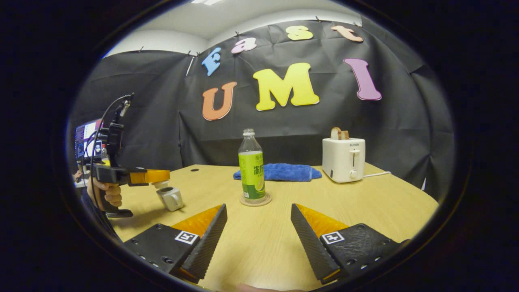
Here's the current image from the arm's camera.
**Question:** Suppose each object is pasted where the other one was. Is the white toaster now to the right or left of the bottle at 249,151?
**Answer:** left

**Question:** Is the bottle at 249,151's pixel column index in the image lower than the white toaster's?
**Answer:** yes

